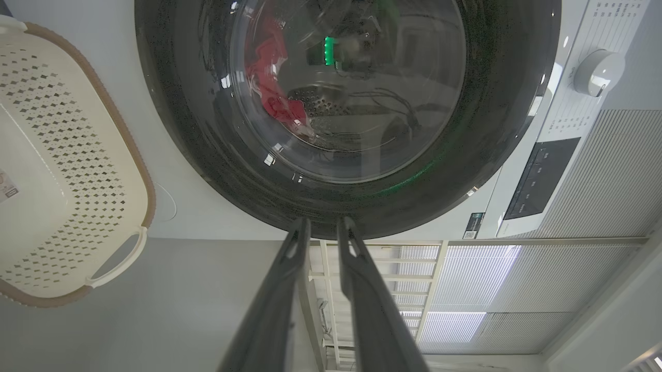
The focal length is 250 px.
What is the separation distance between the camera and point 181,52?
0.304m

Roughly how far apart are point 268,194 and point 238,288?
2.385 feet

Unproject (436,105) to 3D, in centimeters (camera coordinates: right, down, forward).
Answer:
(14.3, -12.7, 33.8)

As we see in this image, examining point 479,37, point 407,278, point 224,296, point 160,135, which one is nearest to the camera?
point 479,37

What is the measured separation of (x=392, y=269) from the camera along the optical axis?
1.832 m

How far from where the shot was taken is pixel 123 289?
0.491 m

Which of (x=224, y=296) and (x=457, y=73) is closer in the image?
(x=457, y=73)

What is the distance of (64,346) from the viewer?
382 millimetres

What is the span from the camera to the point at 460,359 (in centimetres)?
280.2

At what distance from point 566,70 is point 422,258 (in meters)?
1.576

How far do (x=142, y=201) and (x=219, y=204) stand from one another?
121 mm

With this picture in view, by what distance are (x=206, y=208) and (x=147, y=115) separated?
0.169 m

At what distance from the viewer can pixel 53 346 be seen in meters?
0.364

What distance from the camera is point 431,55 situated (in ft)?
1.020

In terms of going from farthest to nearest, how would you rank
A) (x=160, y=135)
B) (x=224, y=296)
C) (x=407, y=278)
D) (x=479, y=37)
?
(x=407, y=278) > (x=224, y=296) > (x=160, y=135) > (x=479, y=37)

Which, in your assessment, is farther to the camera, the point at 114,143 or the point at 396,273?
the point at 396,273

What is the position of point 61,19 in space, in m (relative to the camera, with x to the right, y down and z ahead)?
(-0.380, -0.256, 0.326)

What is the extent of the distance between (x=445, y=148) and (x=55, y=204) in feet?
1.917

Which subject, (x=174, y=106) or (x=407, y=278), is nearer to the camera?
(x=174, y=106)

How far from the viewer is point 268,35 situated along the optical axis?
326 mm

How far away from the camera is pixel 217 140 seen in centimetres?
36.1

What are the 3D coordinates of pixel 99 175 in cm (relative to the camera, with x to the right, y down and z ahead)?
(-36.6, -3.9, 38.8)

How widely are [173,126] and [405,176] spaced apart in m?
0.337
